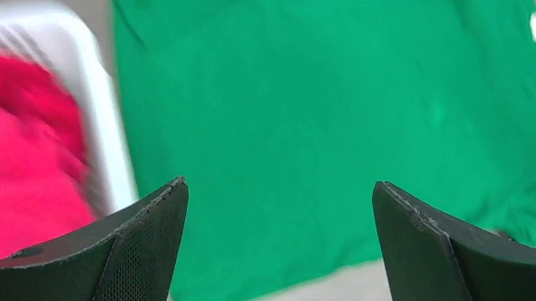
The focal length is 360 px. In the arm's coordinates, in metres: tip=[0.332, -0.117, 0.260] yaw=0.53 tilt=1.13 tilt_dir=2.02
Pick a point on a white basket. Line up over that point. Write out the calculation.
White basket: at (41, 31)
Spot straight below the gripper: (245, 212)
Offset right in the image ≈ -0.176 m
Offset up in the image ≈ 0.138 m
Image right, in the arm's axes = (cos(yaw), sin(yaw)) = (cos(0.53), sin(0.53)) = (0.863, 0.506)
Image up, in the arm's axes = (-sin(yaw), cos(yaw)) = (-0.506, 0.863)
Move = offset right * image right + offset up * image up = -0.176 * (0.863, 0.506) + 0.138 * (-0.506, 0.863) = (-0.222, 0.030) m
Target = tip + move = (0.332, -0.117) + (-0.222, 0.030) = (0.110, -0.087) m
Length of the move = sqrt((-0.222)^2 + 0.030^2) = 0.224 m
Lined up to begin with (within 0.02 m)? 0.224 >= 0.02, so no
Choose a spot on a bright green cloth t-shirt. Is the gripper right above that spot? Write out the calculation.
Bright green cloth t-shirt: at (343, 63)
Spot straight below the gripper: (245, 212)
Offset right in the image ≈ 0.114 m
Offset up in the image ≈ 0.180 m
Image right, in the arm's axes = (cos(yaw), sin(yaw)) = (cos(0.53), sin(0.53)) = (0.863, 0.506)
Image up, in the arm's axes = (-sin(yaw), cos(yaw)) = (-0.506, 0.863)
Move = offset right * image right + offset up * image up = 0.114 * (0.863, 0.506) + 0.180 * (-0.506, 0.863) = (0.007, 0.213) m
Target = tip + move = (0.332, -0.117) + (0.007, 0.213) = (0.339, 0.096) m
Length of the move = sqrt(0.007^2 + 0.213^2) = 0.213 m
Lined up (within 0.02 m)? 0.213 >= 0.02, so no
